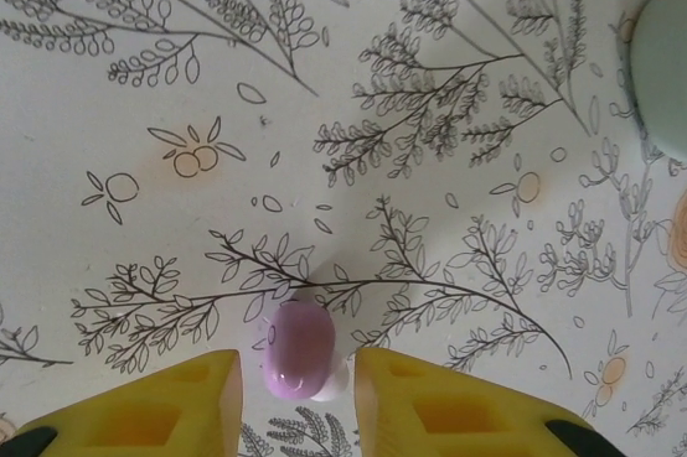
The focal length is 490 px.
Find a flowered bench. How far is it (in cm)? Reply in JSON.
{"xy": [79, 140], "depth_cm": 8.6}
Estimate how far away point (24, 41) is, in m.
0.079
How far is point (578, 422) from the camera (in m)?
0.064
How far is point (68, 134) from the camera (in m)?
0.085
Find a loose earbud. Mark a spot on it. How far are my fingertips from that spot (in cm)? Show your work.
Where the fingertips would meet: at (299, 373), depth ≈ 9.3 cm
Loose earbud: at (296, 341), depth ≈ 10.4 cm
Forward = object depth - fingertip depth = 10.4 - 9.3 = 1.1 cm
Right of the fingertips ≈ -0.1 cm
Down from the fingertips ≈ -0.3 cm
Straight-line distance = √(forward² + right² + down²) = √(1.1² + (-0.1)² + (-0.3)²) = 1.1 cm
